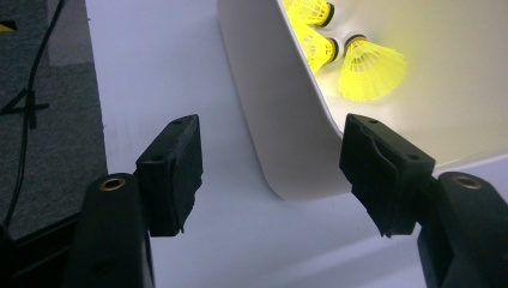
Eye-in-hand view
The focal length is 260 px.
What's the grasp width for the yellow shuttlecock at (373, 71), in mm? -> Approximately 62 mm.
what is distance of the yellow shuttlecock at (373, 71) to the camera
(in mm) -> Approximately 272 mm.
